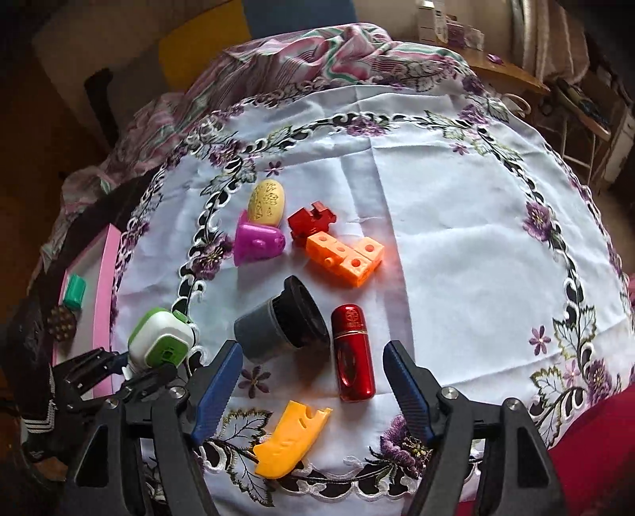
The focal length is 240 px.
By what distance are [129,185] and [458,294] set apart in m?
0.66

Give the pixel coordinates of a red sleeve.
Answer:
[595,457]

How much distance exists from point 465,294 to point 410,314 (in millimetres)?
55

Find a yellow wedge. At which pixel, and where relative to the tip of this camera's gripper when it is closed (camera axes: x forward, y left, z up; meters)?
(294,441), offset (0.007, 0.013, -0.072)

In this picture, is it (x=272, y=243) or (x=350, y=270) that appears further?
(x=272, y=243)

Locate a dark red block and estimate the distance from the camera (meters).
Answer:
[314, 220], 0.221 meters

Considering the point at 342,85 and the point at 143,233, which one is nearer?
the point at 143,233

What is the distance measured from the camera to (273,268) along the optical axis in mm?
234

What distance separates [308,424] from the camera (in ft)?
0.47

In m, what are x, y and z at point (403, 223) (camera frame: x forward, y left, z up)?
(0.225, -0.090, 0.053)

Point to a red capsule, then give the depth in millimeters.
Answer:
[353,353], 160 millimeters

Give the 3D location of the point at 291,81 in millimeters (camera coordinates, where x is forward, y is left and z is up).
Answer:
(381, 43, 403)

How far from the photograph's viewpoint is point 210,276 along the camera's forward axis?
0.804 feet

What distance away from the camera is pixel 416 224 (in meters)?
0.22

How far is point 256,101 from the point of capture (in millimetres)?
408

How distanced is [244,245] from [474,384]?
229 mm

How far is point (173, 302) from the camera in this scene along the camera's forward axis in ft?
0.79

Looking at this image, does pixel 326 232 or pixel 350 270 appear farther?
pixel 326 232

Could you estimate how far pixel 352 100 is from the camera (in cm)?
33.9

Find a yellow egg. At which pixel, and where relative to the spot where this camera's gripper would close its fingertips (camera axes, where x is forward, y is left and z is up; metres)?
(267, 203), offset (0.115, 0.048, 0.114)

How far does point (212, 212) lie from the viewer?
0.963ft

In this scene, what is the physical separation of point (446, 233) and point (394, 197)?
0.07 meters

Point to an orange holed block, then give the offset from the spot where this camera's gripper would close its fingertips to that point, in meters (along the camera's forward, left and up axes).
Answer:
(345, 254), offset (0.072, -0.027, 0.055)
